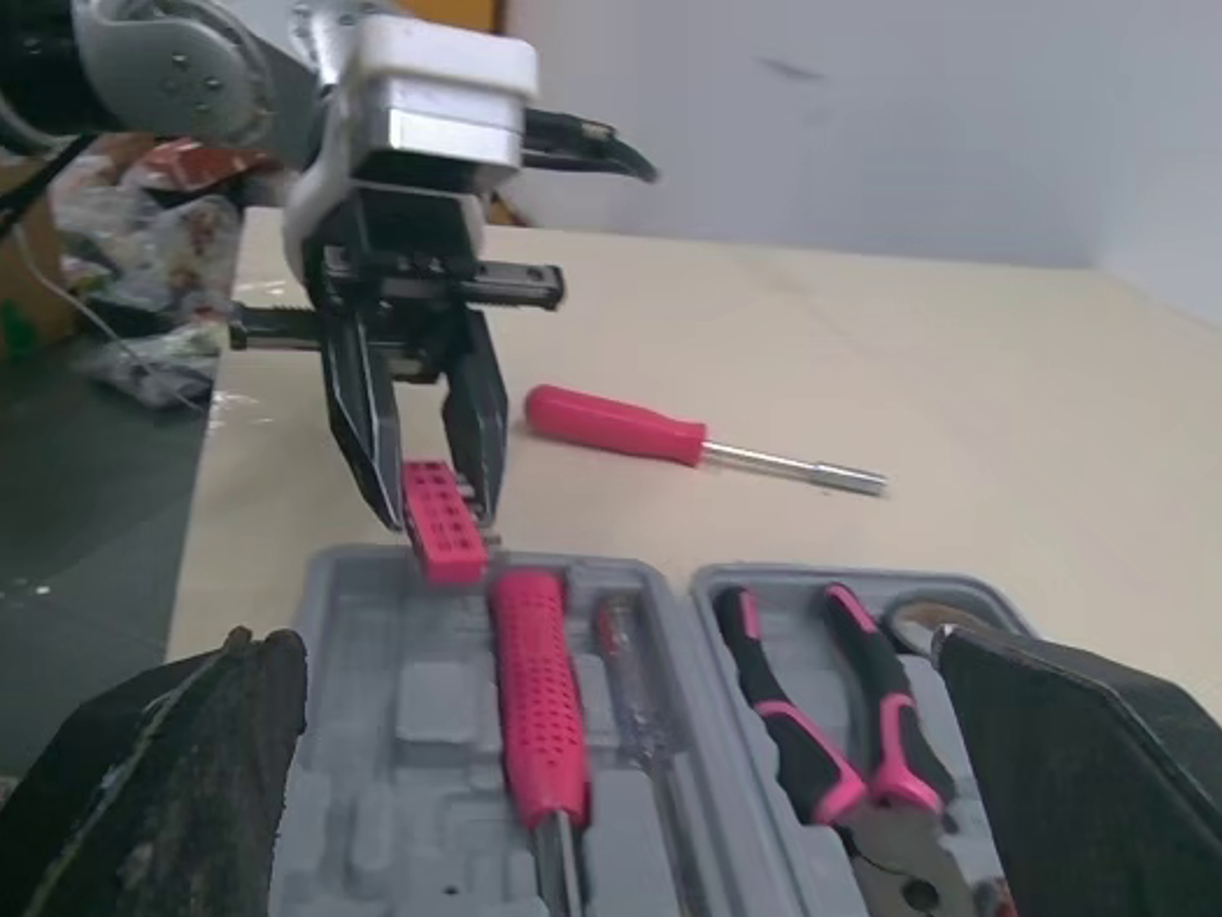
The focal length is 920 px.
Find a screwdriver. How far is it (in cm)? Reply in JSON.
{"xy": [559, 413], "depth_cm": 41.7}
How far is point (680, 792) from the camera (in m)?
0.237
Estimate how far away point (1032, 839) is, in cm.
8.1
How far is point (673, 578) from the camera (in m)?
0.343
